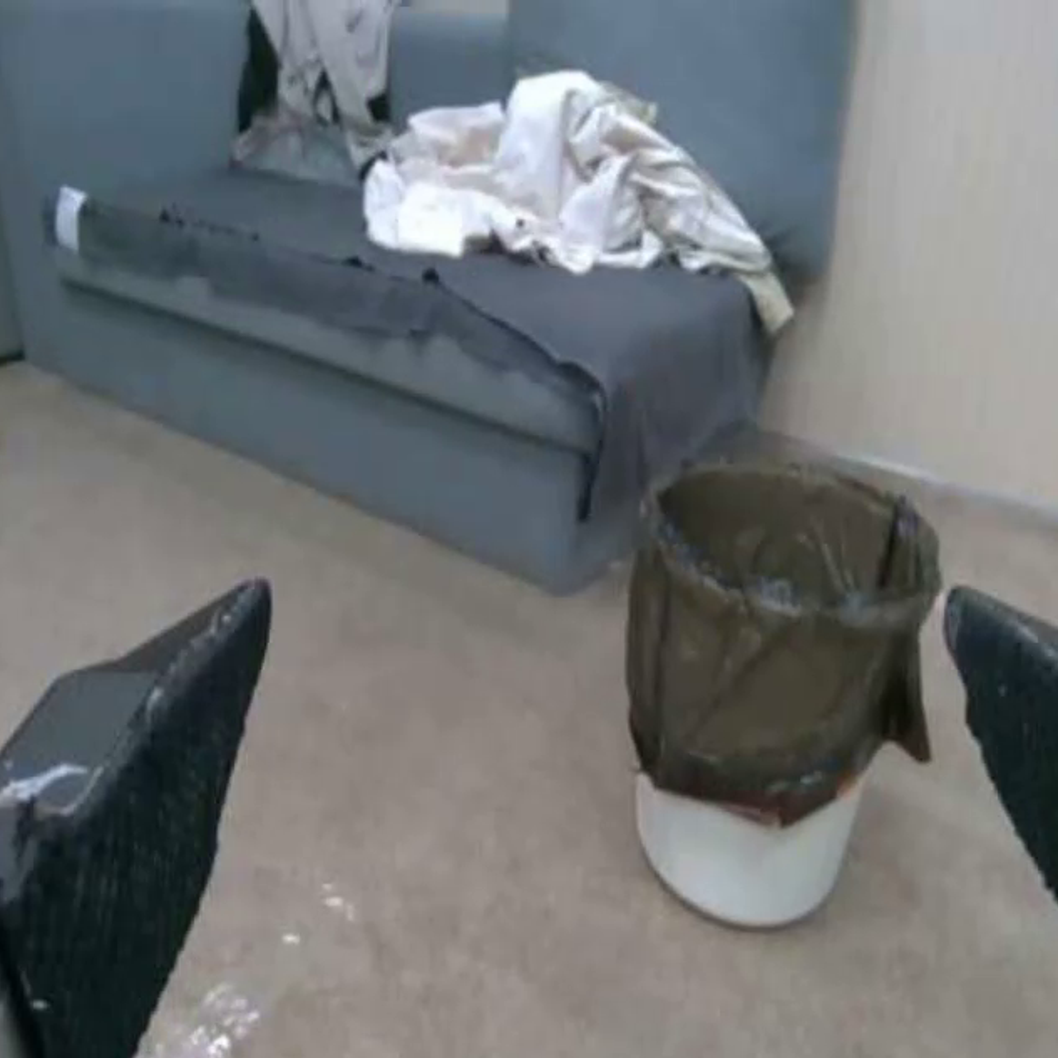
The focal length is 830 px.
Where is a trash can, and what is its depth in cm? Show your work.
Location: (769, 688)
Edge pixels: (626, 683), (923, 701)
Span in pixels = sqrt((923 - 626)^2 + (701 - 683)^2) = 298 px
Physical span: about 23.9 cm
Distance from the camera = focal length * physical span / span in pixels = 830 * 23.9 / 298 = 66.6 cm
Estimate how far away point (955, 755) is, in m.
0.919
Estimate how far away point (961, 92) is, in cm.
136.1
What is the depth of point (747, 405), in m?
1.382
